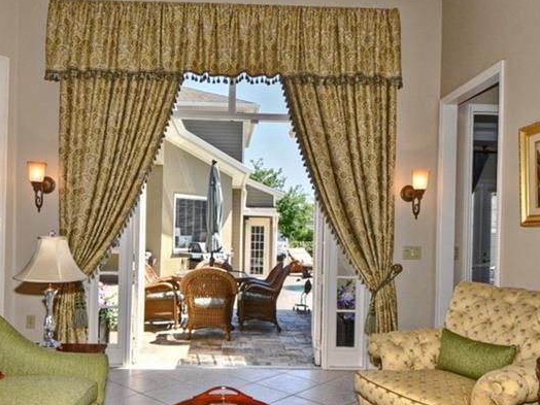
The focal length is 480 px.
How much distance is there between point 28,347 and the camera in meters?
2.52

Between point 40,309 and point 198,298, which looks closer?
point 40,309

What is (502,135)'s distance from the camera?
3.51 meters

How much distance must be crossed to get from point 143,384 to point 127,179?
1.79 meters

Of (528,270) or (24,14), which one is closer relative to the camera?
(528,270)

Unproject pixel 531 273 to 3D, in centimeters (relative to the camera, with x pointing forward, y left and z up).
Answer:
(313, -165, -46)

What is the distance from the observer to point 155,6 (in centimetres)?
421

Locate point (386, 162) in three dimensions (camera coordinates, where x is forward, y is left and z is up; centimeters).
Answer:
(431, -101, 34)

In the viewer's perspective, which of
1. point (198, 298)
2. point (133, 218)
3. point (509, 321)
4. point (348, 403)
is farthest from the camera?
point (198, 298)

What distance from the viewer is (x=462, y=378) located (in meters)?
2.71

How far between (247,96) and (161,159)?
3289 millimetres

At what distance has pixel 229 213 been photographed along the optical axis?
11.1m

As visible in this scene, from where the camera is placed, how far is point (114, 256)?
480 cm

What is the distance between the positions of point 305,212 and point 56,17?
37.6 feet

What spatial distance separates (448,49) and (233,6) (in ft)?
6.22

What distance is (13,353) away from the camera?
2.47m

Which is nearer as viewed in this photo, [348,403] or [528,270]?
[528,270]

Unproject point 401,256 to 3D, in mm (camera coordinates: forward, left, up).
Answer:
(4380, -1175, -496)

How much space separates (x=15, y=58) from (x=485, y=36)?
3.81 metres

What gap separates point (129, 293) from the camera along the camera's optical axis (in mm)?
4440

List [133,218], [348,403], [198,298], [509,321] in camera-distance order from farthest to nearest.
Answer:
[198,298], [133,218], [348,403], [509,321]

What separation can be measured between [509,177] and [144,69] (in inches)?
117

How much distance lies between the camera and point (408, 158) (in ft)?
14.6
